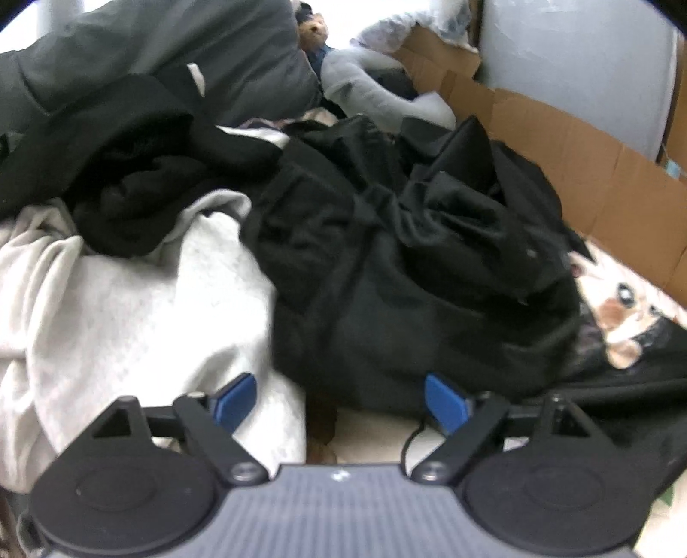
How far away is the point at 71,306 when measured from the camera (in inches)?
5.84

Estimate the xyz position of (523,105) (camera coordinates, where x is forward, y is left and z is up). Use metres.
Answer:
(0.468, -0.366, 0.372)

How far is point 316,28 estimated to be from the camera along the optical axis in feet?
1.22

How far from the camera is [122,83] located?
8.30 inches

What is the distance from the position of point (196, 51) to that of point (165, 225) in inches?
12.47

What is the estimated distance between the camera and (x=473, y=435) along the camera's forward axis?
69mm

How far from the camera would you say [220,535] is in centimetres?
3.7

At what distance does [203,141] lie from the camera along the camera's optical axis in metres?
0.23

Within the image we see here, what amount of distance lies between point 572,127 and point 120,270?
718 mm

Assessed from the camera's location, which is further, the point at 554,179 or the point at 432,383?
the point at 554,179

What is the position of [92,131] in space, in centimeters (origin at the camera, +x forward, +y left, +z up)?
(19.4, 22.4, 14.7)

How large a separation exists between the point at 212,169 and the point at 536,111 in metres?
0.59

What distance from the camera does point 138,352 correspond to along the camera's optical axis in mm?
181

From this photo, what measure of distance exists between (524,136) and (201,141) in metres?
0.59

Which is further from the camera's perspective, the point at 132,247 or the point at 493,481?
the point at 132,247

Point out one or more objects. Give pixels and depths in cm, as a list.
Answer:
- light grey sweatshirt [128,309]: 19.3 cm

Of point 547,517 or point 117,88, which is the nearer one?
point 547,517

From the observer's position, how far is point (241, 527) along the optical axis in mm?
39
